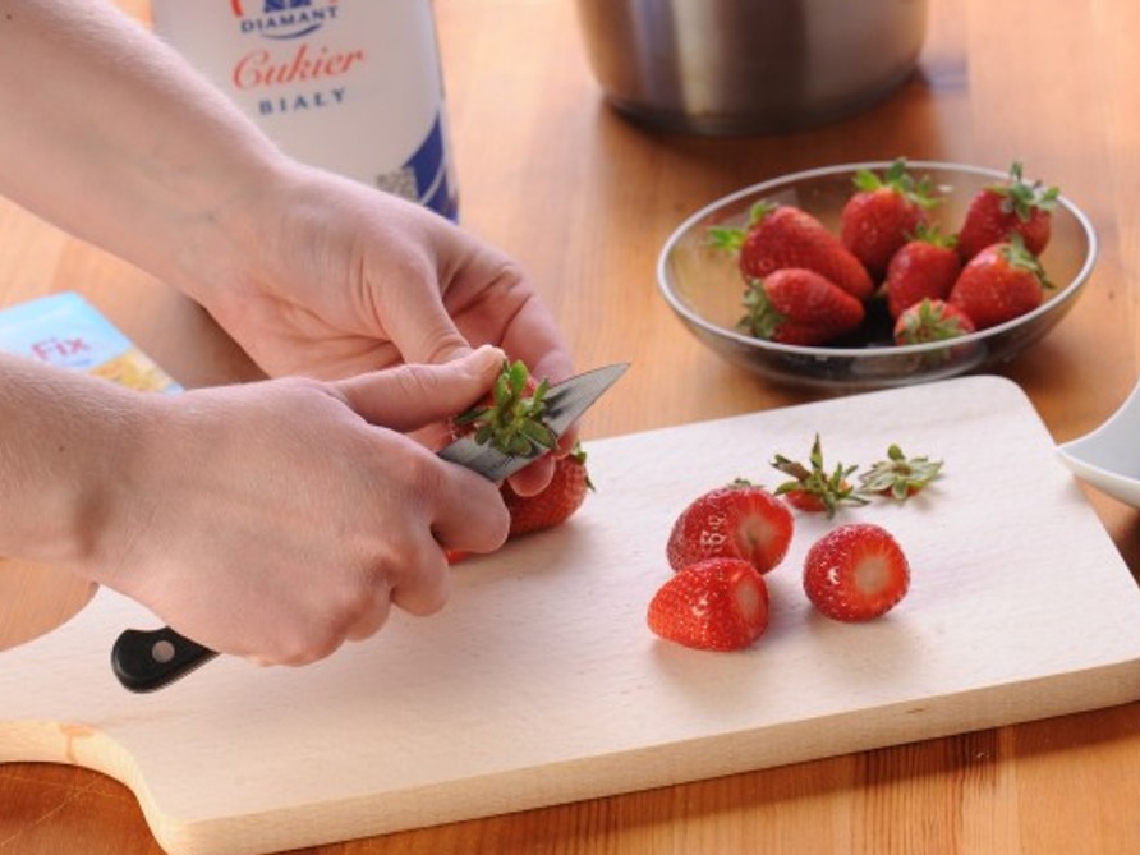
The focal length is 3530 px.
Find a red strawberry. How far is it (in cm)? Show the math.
Location: (793, 247)
Endpoints: (711, 230), (873, 283)
Size in pixels = √((873 − 711)² + (283 − 230)²) = 170 px
Real size ≈ 6.3 cm
Depth = focal length × real size ÷ size in pixels = 3530 × 6.3 ÷ 170 = 130.8 cm
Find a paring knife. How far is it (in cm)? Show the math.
Location: (487, 460)
Endpoints: (119, 681), (625, 368)
Size in pixels = √((625 − 119)² + (681 − 368)²) = 595 px
Real size ≈ 19.4 cm
Depth = focal length × real size ÷ size in pixels = 3530 × 19.4 ÷ 595 = 115.1 cm
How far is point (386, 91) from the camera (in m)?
1.345
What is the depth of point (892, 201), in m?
1.317
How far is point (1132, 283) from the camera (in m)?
1.328
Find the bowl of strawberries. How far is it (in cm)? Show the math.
Location: (878, 270)
Endpoints: (661, 285), (1095, 254)
Size in pixels = √((1095 − 661)² + (285 − 254)²) = 435 px
Real size ≈ 16.1 cm
Depth = focal length × real size ÷ size in pixels = 3530 × 16.1 ÷ 435 = 130.7 cm
